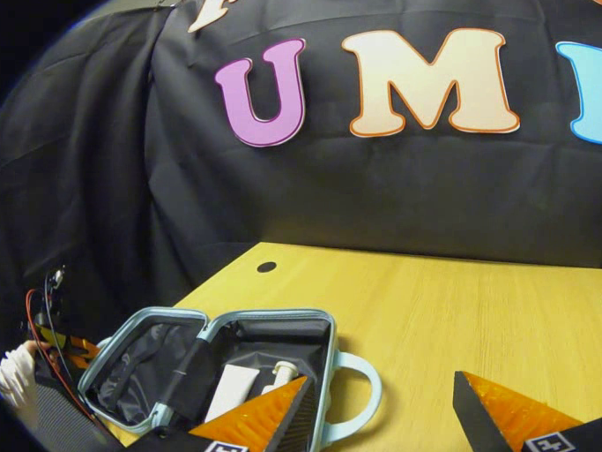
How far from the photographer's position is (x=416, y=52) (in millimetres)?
503

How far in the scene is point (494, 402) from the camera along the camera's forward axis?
78mm

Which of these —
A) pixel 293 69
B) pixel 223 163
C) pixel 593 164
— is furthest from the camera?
pixel 223 163

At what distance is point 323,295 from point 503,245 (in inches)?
18.29

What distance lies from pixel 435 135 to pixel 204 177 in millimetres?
735

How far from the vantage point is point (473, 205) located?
1.842 feet

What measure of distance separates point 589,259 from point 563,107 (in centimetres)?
44.5

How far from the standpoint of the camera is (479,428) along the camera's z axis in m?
0.073

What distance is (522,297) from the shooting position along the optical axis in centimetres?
43.4

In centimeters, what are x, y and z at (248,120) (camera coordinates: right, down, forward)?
(-16.9, -34.0, 75.6)

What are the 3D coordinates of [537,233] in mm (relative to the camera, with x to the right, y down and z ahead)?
(546, 3, 494)

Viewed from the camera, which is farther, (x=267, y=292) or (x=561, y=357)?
(x=267, y=292)

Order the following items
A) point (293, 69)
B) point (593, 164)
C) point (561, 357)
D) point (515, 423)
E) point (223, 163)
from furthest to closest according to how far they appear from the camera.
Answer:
1. point (223, 163)
2. point (293, 69)
3. point (593, 164)
4. point (561, 357)
5. point (515, 423)

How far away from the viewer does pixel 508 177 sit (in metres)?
0.493

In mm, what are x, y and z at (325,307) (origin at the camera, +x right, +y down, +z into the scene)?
(49, 199, 587)

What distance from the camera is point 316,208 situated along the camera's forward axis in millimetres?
780

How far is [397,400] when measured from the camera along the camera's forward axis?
1.041 ft

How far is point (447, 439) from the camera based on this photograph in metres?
0.225

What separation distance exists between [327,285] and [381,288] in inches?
5.25

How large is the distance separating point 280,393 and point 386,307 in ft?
1.507

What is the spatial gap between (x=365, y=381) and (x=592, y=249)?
66.1 centimetres

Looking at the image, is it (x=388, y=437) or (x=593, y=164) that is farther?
(x=593, y=164)

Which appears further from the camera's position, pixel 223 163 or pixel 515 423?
pixel 223 163
